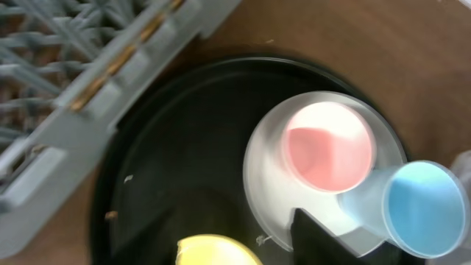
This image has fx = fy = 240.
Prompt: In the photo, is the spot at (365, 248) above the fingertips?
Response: No

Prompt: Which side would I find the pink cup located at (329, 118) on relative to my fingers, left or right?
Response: Right

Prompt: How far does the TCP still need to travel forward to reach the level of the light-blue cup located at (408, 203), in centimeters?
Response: Around 12.2 centimeters

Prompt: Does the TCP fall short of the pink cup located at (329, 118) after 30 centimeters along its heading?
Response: No

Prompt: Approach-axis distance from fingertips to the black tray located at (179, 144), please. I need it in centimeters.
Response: Around 17.3 centimeters

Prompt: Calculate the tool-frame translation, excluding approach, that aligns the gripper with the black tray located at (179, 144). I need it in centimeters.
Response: Left 6.4 centimeters / down 5.7 centimeters

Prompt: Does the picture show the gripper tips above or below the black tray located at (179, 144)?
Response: Below

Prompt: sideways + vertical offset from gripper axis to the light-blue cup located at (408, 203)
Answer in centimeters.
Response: Right 18.1 centimeters / down 9.8 centimeters

